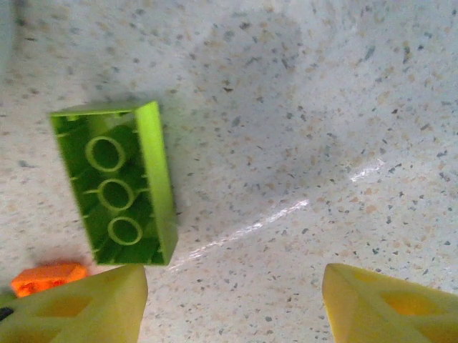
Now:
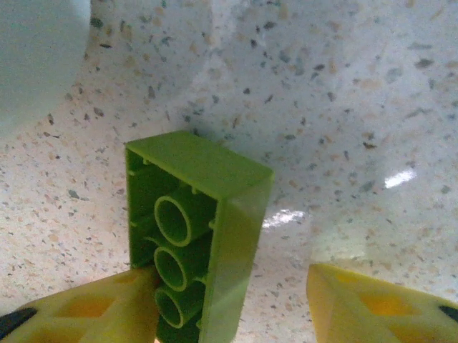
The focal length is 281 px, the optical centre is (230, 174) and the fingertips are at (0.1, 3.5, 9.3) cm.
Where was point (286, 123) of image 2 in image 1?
[167, 82]
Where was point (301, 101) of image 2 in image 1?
[174, 63]
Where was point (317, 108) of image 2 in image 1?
[186, 66]
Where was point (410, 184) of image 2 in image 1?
[264, 114]
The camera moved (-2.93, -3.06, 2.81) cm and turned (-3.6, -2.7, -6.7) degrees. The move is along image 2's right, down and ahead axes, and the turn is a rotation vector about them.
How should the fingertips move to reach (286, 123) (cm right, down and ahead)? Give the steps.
Match in image 1: (167, 82)
Lens distortion: small
Without the rotation = (167, 82) rotated by (3.6, 2.7, 6.7) degrees = (192, 57)
Parallax in x = 192 - 286 = -94 px
Pixels from centre = 192 - 230 = -38 px
Depth = (focal length × move right - pixels from centre × move ahead) / parallax = (281 × (-2.93) - (-38) × 2.81) / (-94) = (-823.33 - (-106.78)) / (-94) = -716.55 / (-94) = 7.6 cm
Right of the camera = (x - centre x) × depth / focal length = (286 - 230) × 7.6 / 281 = 1.5 cm
Down from the camera = (y - centre y) × depth / focal length = (123 - 174) × 7.6 / 281 = -1.4 cm
Offset = (right, down, depth) - fingertips = (1.5, -1.4, 7.6) - (0.1, 3.5, 9.3) = (1.4, -4.9, -1.7) cm
Is that point where the fingertips would close? no
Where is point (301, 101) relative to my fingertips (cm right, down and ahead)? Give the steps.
Match in image 1: (174, 63)
Lens distortion: small
Without the rotation = (174, 63) rotated by (3.6, 2.7, 6.7) degrees = (201, 38)
Parallax in x = 201 - 301 = -100 px
Pixels from centre = 201 - 230 = -29 px
Depth = (focal length × move right - pixels from centre × move ahead) / parallax = (281 × (-2.93) - (-29) × 2.81) / (-100) = (-823.33 - (-81.49)) / (-100) = -741.84 / (-100) = 7.4 cm
Right of the camera = (x - centre x) × depth / focal length = (301 - 230) × 7.4 / 281 = 1.9 cm
Down from the camera = (y - centre y) × depth / focal length = (101 - 174) × 7.4 / 281 = -1.9 cm
Offset = (right, down, depth) - fingertips = (1.9, -1.9, 7.4) - (0.1, 3.5, 9.3) = (1.8, -5.4, -1.9) cm
Is that point where the fingertips would close? no
